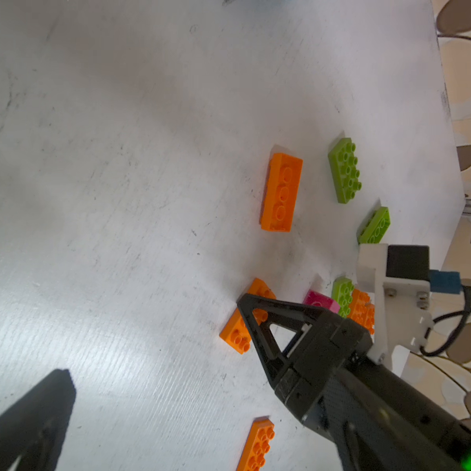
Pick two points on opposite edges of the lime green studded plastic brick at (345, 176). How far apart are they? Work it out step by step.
True size ≈ 6.5 cm
Edges: (340, 140), (349, 200)
Size in the image = √((349 − 340)² + (200 − 140)²) = 61 px
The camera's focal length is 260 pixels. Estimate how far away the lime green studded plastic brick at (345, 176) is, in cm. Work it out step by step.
Depth = focal length × true size ÷ size in the image = 260 × 6.5 ÷ 61 = 27.7 cm
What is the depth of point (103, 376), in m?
0.184
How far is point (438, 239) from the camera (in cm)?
59.4
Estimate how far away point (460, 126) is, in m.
0.531
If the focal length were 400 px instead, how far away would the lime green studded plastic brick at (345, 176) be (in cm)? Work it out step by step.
Depth = focal length × true size ÷ size in the image = 400 × 6.5 ÷ 61 = 42.6 cm
